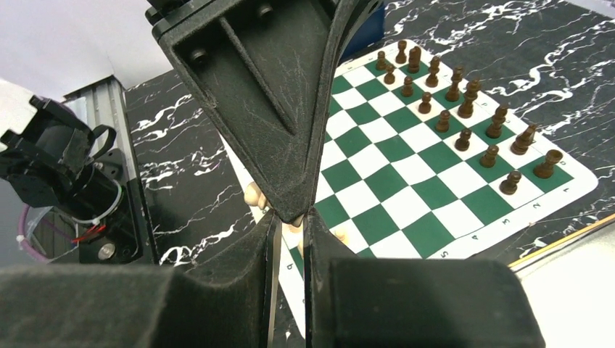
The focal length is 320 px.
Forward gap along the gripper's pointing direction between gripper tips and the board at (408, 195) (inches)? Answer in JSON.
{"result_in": 4.7}

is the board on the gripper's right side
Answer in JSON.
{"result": true}

